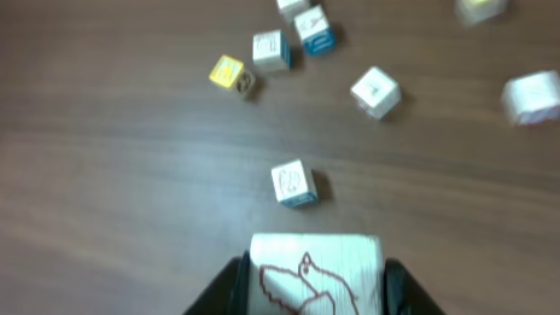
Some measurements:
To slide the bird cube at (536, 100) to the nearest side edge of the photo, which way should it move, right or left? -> right
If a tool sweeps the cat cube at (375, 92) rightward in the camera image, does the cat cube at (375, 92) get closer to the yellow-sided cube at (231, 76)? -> no
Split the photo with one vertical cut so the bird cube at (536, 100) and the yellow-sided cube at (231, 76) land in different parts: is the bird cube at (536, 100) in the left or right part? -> right
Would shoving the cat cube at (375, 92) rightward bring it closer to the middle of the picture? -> no
